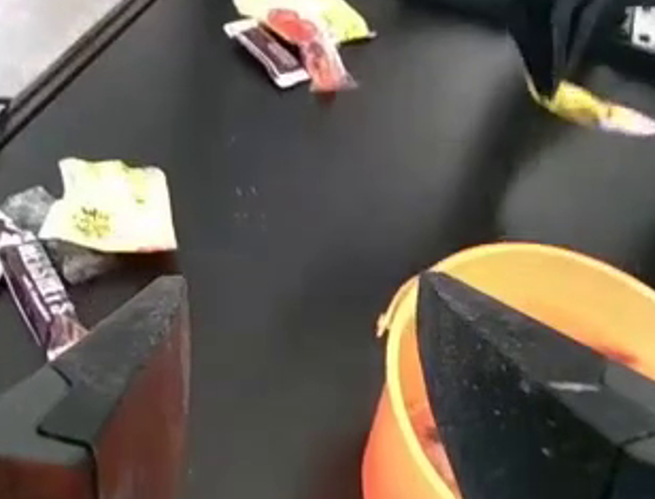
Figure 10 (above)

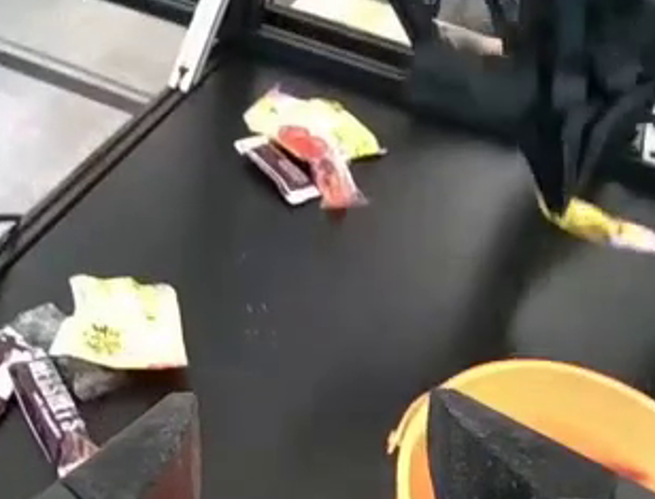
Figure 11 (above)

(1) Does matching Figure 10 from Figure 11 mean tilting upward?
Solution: No.
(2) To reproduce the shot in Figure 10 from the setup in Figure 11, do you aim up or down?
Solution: Down.
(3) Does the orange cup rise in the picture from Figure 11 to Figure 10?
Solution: Yes.
